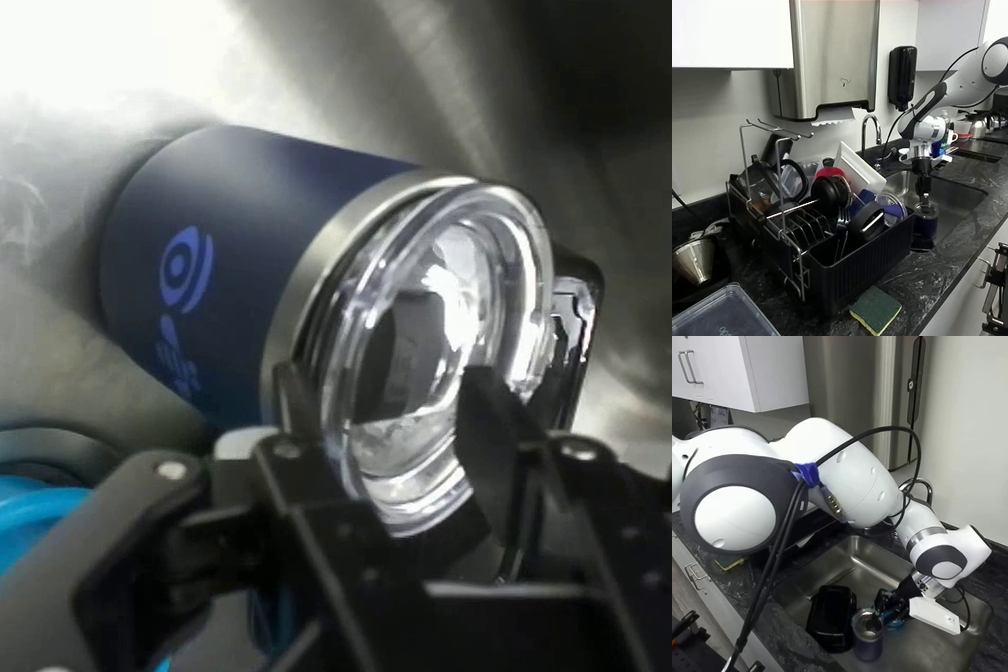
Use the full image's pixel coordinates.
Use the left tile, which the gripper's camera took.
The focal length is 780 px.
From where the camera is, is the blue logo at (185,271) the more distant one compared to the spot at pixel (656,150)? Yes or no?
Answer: No.
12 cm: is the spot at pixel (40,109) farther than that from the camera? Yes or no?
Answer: Yes.
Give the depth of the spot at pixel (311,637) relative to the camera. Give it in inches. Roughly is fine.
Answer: Approx. 3 in.
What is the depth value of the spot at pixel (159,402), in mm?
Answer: Approx. 268 mm.
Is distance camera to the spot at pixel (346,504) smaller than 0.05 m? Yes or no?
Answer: No.
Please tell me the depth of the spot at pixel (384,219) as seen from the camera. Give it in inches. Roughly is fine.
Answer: Approx. 6 in.
